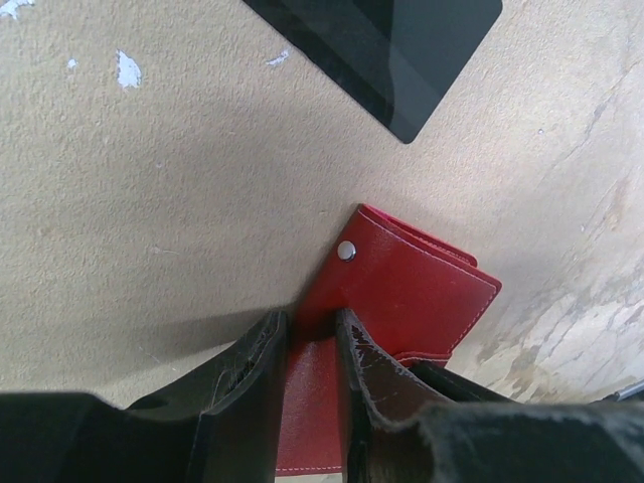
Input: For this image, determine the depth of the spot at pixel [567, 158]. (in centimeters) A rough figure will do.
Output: 19 cm from the camera.
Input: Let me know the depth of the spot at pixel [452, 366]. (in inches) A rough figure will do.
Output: The camera is 9 in from the spot at pixel [452, 366].
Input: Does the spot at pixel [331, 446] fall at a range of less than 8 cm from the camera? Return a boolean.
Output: false
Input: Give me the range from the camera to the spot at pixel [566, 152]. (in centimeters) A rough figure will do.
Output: Close to 19 cm.
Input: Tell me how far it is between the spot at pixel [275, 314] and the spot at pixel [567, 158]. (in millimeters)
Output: Looks like 148 mm.
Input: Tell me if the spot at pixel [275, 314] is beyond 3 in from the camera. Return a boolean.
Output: true
